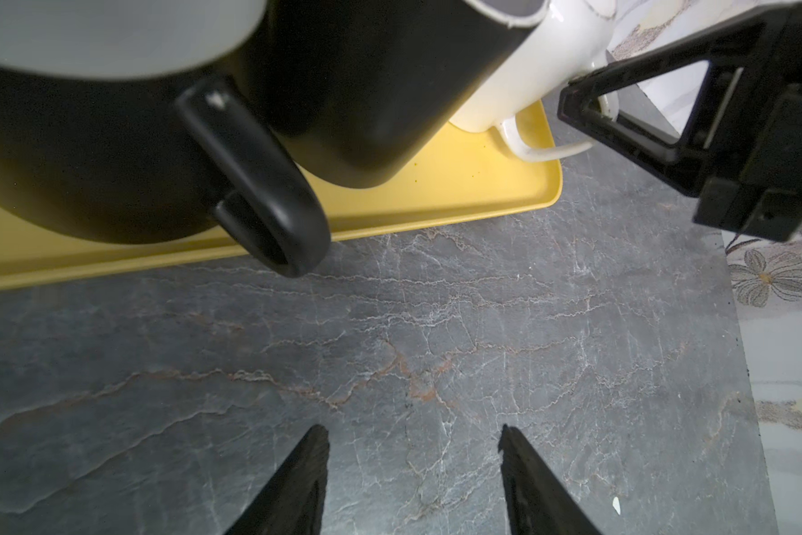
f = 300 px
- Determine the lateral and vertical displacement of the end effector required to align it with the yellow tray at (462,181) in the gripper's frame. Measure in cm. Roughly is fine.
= right by 3, then up by 5
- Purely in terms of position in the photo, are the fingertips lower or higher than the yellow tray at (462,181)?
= lower
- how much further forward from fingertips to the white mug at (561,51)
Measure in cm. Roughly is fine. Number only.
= 11
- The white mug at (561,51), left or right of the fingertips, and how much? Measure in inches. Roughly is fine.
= right by 3
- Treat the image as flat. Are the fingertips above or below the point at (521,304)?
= below
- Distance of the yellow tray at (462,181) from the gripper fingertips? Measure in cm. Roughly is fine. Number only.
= 15
